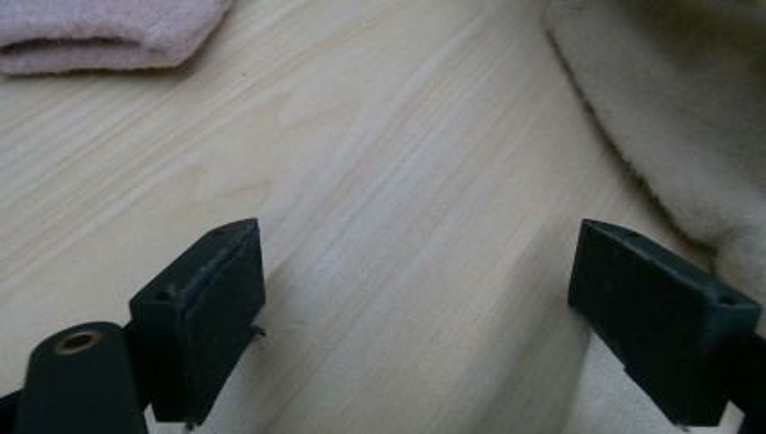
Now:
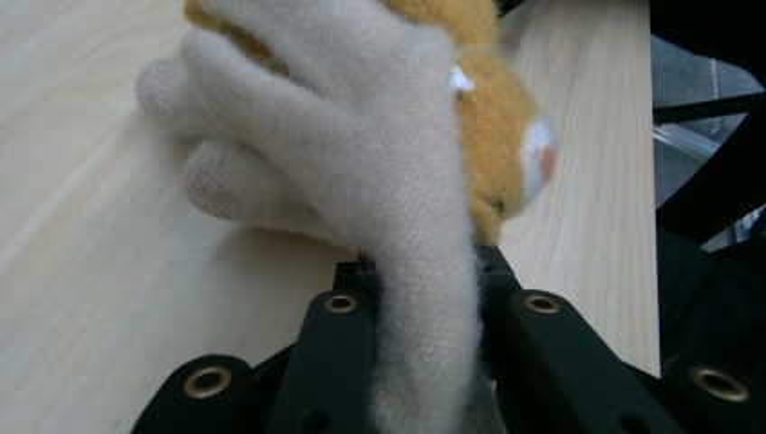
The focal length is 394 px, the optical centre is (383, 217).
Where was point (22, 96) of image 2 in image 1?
out of view
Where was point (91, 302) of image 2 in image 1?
[473, 138]
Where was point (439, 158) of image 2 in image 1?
out of view
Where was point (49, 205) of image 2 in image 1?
[434, 59]
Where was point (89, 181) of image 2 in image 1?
[463, 47]
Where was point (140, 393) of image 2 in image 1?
[523, 222]
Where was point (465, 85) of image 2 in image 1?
out of view
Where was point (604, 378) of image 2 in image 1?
on the gripper
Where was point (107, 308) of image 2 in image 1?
[488, 145]
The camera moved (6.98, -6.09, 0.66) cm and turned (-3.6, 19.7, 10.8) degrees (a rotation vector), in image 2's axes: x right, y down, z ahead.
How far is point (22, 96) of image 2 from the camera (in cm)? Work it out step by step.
Same point in image 1: out of view, so can't triangulate
Depth by eye ≈ 14.5 cm
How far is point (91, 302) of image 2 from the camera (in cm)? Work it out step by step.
Same point in image 1: (473, 138)
Lens distortion: small
Without the rotation = (473, 138) rotated by (3.6, -19.7, -10.8) degrees = (318, 110)
Parallax in x = 318 - 91 = 227 px
Pixels from centre = 318 - 383 = -65 px
Depth = (focal length * move right - pixels from centre * move ahead) / parallax = (394 * 6.98 - (-65) * 0.66) / 227 = (2750.12 - (-42.9)) / 227 = 2793.02 / 227 = 12.3 cm
